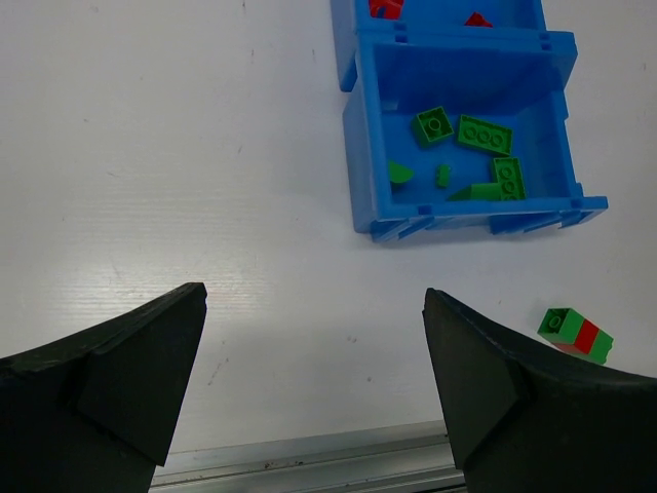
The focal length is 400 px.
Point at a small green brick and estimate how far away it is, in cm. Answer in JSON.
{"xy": [562, 323], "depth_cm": 40.2}
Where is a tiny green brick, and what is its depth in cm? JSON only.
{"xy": [477, 190], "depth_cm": 38.0}
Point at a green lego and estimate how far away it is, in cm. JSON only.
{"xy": [485, 136], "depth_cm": 43.7}
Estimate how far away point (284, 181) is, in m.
0.395
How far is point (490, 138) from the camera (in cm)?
43.3
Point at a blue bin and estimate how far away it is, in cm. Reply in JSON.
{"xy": [507, 82], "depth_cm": 38.8}
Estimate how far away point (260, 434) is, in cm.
35.3
